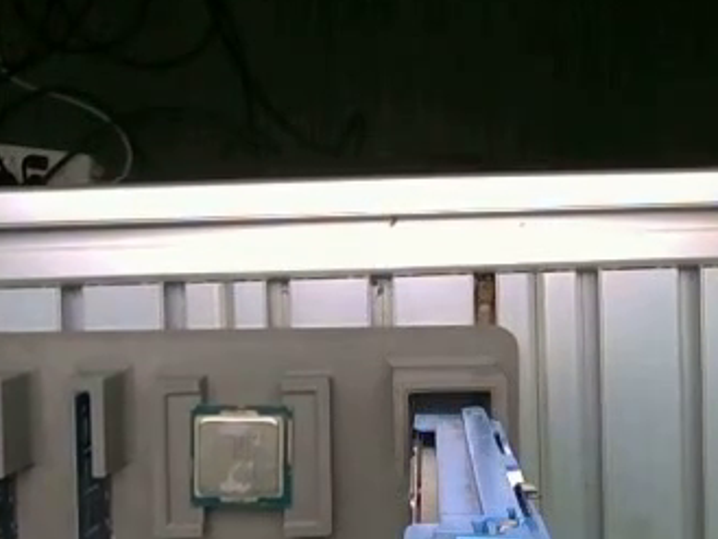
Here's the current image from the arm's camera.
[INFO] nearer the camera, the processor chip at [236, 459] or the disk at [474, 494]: The disk
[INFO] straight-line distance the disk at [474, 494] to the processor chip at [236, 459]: 6.1 in
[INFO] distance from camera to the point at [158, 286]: 13.4 in
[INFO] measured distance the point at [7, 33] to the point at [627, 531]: 44.7 in
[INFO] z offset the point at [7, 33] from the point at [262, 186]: 34.3 in
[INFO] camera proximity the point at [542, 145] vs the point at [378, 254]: The point at [378, 254]
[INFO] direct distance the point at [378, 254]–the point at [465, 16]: 35.9 in
